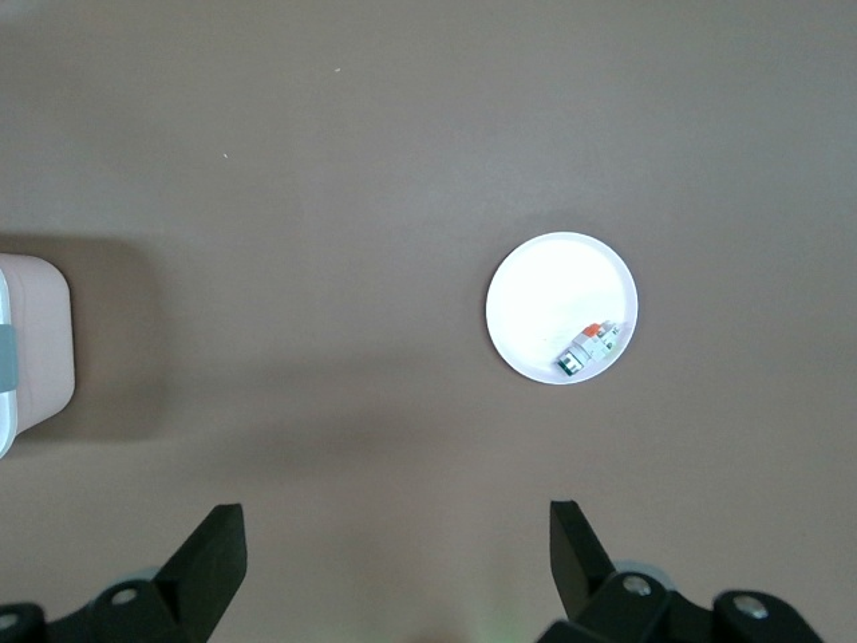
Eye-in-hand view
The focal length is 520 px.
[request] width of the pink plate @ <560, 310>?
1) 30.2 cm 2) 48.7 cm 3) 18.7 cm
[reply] 3)
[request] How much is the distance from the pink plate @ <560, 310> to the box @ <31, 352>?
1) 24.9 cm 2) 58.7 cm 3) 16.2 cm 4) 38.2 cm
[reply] 2)
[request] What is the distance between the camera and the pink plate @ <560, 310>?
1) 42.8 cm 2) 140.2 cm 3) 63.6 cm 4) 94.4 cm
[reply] 3)
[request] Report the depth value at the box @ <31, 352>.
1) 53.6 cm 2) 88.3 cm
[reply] 1)
